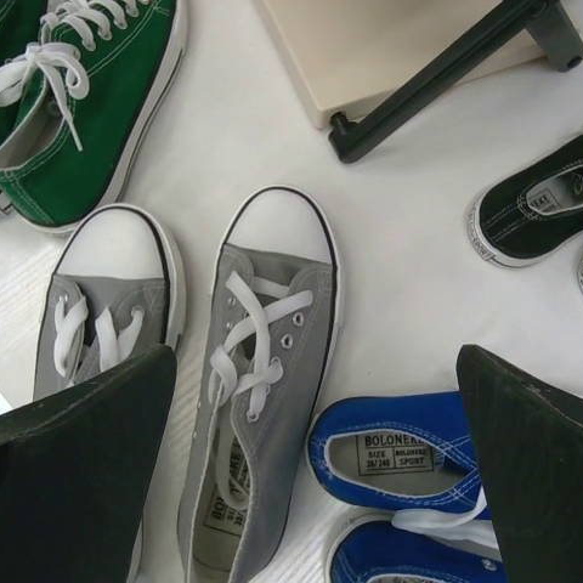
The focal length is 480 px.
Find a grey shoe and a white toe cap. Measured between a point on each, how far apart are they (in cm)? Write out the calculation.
Grey shoe: pixel (269, 352), depth ≈ 26.6 cm
White toe cap: pixel (279, 221), depth ≈ 31.3 cm
Gap in the image plane ≈ 8.0 cm
Depth gap = 31.3 − 26.6 = 4.7 cm
Total distance = √(gap in the image plane² + depth gap²) = √(8.0² + 4.7²) = 9.3 cm
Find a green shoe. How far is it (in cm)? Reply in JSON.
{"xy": [50, 170], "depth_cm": 28.7}
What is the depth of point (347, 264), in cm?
35.5
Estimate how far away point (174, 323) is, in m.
0.308
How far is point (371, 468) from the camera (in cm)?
30.0
